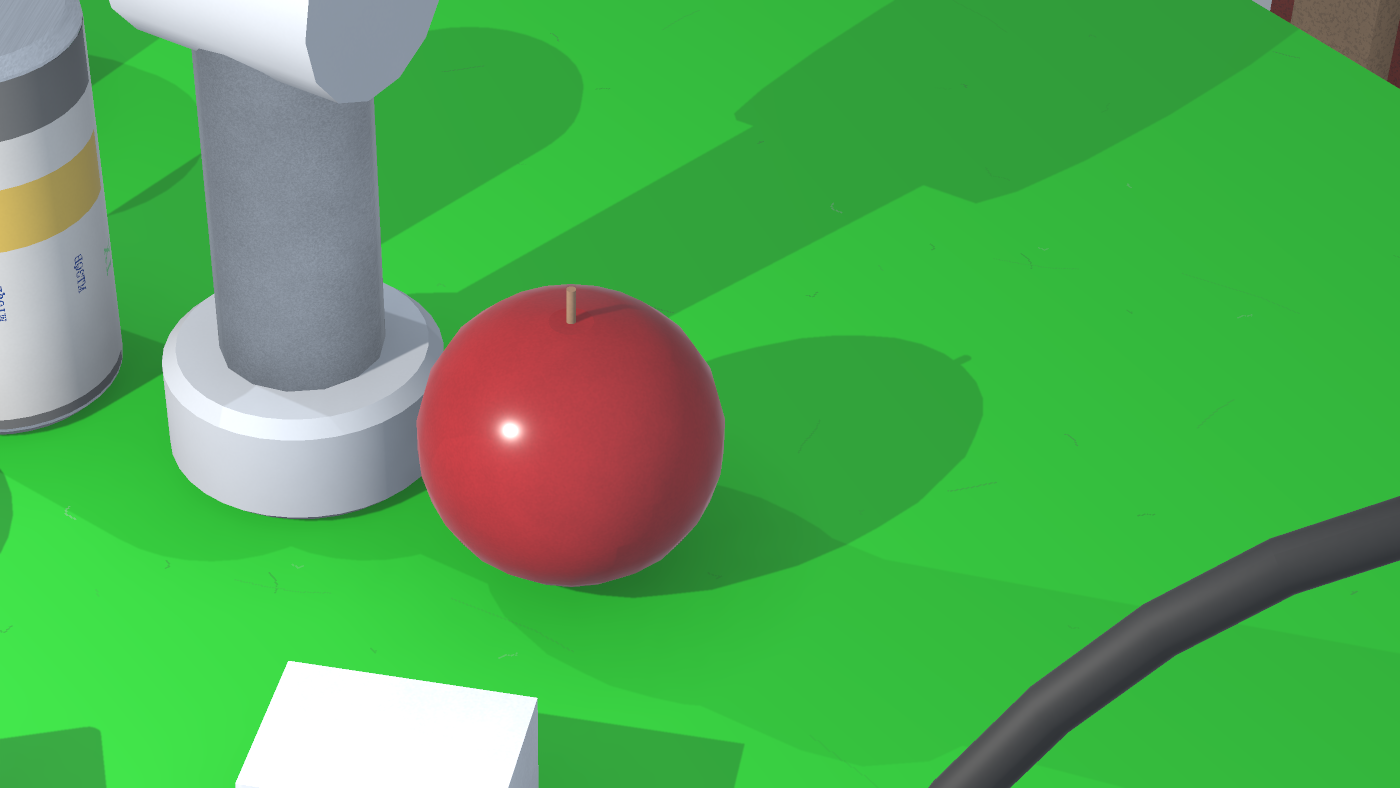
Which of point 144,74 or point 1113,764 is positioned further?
point 144,74

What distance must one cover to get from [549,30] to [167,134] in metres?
0.14

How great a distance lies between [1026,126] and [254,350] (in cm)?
30.4

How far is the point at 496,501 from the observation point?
0.73 meters

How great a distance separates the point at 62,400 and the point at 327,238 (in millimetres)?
111

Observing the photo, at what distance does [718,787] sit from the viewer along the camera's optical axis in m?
0.71

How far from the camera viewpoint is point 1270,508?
806 mm

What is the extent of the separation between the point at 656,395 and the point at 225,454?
126 mm

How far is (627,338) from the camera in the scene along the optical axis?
2.422 ft

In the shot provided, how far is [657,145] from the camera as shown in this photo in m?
0.94

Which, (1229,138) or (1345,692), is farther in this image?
(1229,138)

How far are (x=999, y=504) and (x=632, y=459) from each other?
0.13 meters

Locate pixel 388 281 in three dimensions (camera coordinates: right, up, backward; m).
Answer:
(-0.095, 0.034, -0.880)

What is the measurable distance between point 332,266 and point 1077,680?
0.42 m

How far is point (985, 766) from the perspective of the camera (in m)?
0.37

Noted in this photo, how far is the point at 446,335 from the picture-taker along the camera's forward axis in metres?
0.86

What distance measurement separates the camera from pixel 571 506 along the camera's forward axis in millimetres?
727

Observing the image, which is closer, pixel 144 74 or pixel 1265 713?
pixel 1265 713

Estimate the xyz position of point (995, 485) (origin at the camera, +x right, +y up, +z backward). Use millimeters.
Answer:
(83, -26, -811)

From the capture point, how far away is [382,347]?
796 millimetres

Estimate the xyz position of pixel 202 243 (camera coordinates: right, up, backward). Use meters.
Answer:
(-0.154, 0.047, -0.893)
